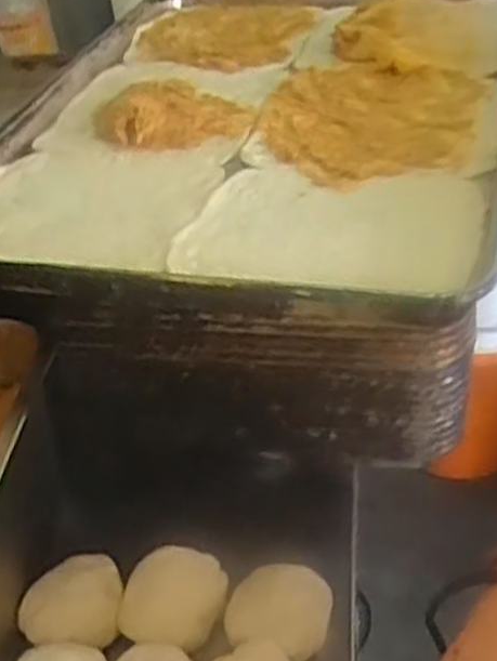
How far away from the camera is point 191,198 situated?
2.097ft

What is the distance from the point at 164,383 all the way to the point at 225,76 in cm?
31.7

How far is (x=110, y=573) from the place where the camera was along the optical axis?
57.1 cm

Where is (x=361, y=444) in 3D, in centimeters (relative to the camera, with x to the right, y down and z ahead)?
(8.6, 8.8, 66.1)

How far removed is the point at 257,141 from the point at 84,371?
226 millimetres

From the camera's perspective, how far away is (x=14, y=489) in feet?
1.990

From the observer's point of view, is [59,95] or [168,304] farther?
[59,95]

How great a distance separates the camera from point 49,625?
0.538 metres

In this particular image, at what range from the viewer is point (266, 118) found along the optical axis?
722 mm

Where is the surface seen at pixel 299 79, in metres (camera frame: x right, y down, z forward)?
(0.044, -0.217, 0.783)

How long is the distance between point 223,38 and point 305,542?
19.84 inches

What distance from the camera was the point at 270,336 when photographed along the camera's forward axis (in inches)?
24.21

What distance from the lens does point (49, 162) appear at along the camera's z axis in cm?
72.4

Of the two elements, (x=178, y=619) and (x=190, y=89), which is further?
(x=190, y=89)

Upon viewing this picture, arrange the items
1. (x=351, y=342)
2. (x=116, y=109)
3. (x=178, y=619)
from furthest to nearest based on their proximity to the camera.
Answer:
(x=116, y=109) > (x=351, y=342) > (x=178, y=619)

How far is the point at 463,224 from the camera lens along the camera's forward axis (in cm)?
60.4

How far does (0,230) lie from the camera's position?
617 millimetres

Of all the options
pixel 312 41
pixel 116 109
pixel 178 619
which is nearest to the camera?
pixel 178 619

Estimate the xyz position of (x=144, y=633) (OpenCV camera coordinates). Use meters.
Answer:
(-0.068, 0.197, 0.545)

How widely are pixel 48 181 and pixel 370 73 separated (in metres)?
0.304

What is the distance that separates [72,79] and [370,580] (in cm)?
108.8

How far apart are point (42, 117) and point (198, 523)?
373mm

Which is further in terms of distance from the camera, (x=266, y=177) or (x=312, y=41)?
(x=312, y=41)
